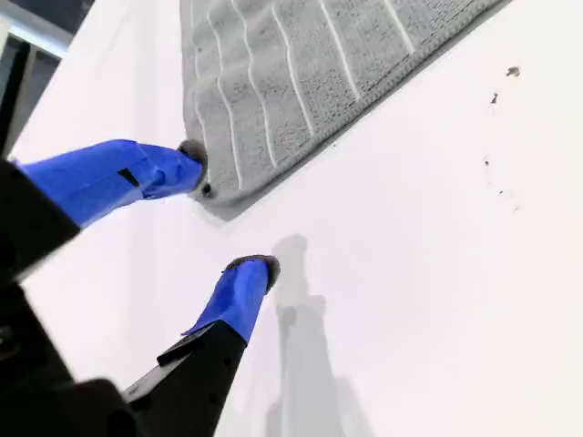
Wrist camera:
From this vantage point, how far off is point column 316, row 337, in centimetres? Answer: 15.3 centimetres.
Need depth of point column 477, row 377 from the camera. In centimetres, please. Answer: 11.1 centimetres.
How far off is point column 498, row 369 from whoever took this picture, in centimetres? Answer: 10.8 centimetres.
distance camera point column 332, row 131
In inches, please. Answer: 6.8 inches.
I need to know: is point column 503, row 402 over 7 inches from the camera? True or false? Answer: False.
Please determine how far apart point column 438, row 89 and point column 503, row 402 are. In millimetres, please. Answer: 98 millimetres.
